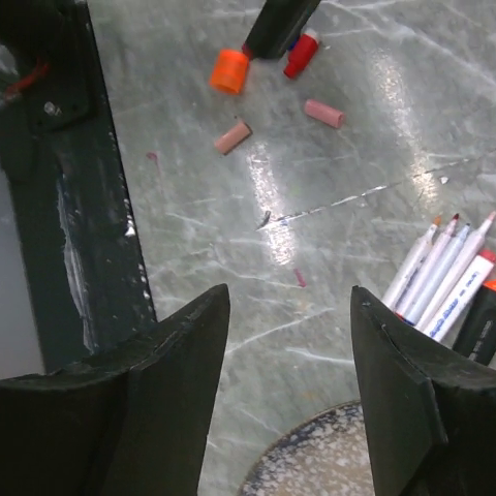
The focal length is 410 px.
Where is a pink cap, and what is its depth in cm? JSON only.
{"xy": [318, 111], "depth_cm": 31.5}
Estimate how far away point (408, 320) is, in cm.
27.9
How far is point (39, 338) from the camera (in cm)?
36.5
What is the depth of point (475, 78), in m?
0.298
